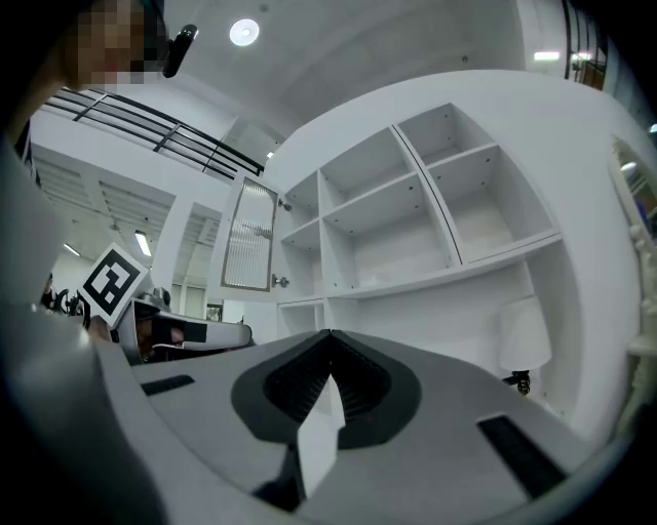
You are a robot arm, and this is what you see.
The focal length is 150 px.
Prompt: How far does the spot at pixel column 387, row 304 lie from the point of view of this shot? Give it in inches. Number only.
Response: 24.7

Prompt: Does the spot at pixel column 337, row 256 or the spot at pixel column 272, row 323 sit farther from the camera?
Response: spot at pixel column 272, row 323

Prompt: What's the camera-distance offset of the spot at pixel column 252, row 200 beyond the spot at pixel column 404, row 358? Give it in inches. Number only.
Response: 25.3

Prompt: Please report the distance between the lens and the spot at pixel column 188, row 243. Give it in inches. Number only.
Response: 88.6

Prompt: What's the camera depth reading for the spot at pixel column 325, row 393? Give it in inches. Number only.
Response: 25.9

Prompt: Between the spot at pixel column 337, row 256 and the spot at pixel column 325, row 393, what's the distance? Give it in inches. Number only.
Response: 27.9

